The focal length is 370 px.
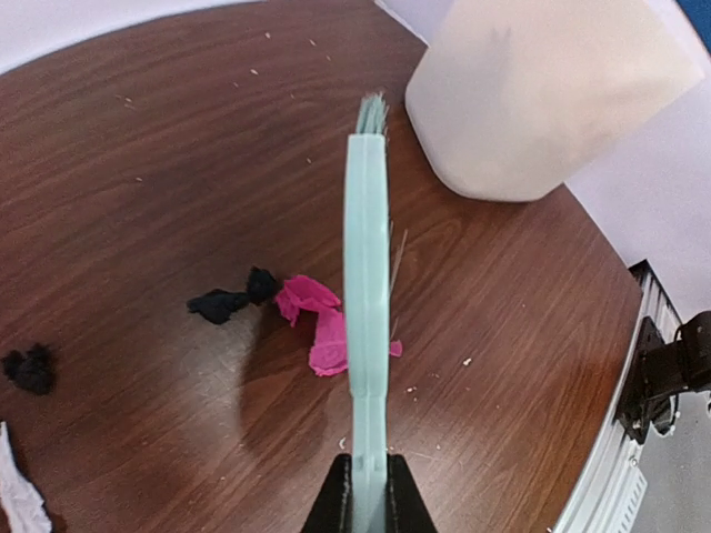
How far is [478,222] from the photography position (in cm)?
37.7

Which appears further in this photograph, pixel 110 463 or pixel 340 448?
pixel 340 448

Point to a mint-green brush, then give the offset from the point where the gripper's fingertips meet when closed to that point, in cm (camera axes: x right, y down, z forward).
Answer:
(368, 311), offset (0.0, -4.6, -1.1)

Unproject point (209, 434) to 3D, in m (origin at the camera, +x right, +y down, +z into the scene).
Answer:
(-0.096, 0.097, 0.204)

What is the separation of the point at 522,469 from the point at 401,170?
304mm

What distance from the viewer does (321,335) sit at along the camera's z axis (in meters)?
0.249

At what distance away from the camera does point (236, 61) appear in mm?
346

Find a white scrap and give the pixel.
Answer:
[21, 498]

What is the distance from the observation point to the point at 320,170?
324mm

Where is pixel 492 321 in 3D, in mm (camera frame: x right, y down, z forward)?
(117, 40, 329)

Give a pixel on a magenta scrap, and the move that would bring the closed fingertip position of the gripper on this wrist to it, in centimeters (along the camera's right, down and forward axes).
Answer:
[331, 349], offset (-2.4, -0.5, 15.7)

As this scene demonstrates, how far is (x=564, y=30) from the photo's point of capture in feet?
0.671

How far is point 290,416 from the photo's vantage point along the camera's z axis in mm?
229

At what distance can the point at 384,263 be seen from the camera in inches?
3.23

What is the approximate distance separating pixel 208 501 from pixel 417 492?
0.178 meters

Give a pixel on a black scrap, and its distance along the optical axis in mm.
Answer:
[232,298], 234 mm

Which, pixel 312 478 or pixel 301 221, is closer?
pixel 312 478

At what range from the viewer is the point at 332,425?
0.776 ft

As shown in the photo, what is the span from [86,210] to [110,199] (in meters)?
0.021

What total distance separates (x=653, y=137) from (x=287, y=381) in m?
0.574

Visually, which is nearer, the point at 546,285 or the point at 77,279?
the point at 77,279

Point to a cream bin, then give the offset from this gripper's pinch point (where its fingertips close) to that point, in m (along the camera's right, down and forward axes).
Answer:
(546,96), offset (0.144, -0.198, 0.158)
